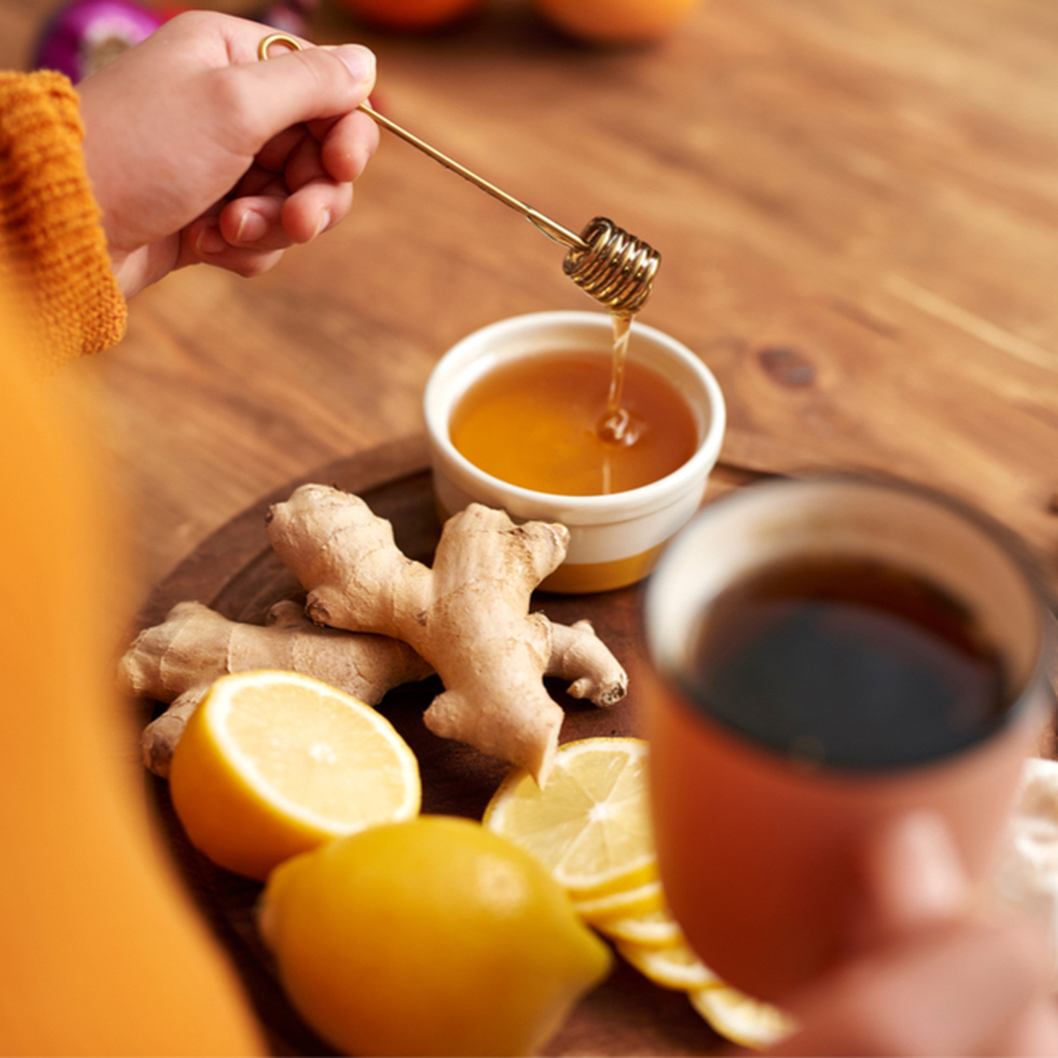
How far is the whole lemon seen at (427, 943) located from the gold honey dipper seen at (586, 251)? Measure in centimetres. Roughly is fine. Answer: about 22 cm
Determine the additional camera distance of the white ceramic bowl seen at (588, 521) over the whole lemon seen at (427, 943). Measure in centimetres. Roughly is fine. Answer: about 12 cm
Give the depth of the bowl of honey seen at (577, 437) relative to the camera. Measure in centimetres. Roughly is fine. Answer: about 54 cm
